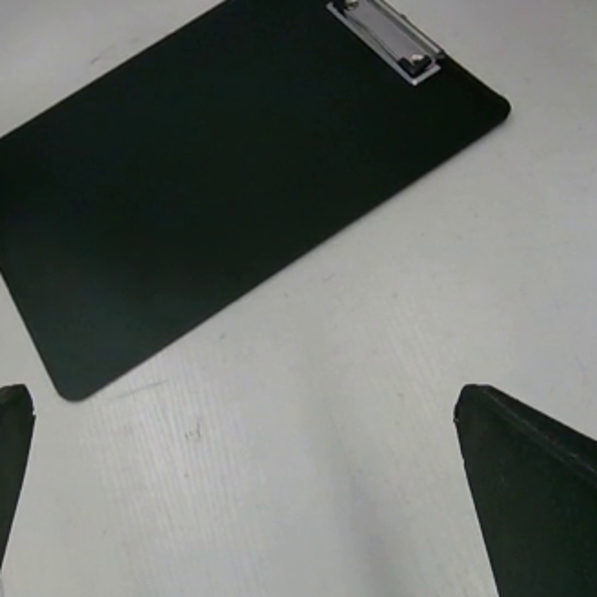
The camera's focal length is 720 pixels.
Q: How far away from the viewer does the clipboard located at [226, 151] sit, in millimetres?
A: 450
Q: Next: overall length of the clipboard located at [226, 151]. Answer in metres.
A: 0.308
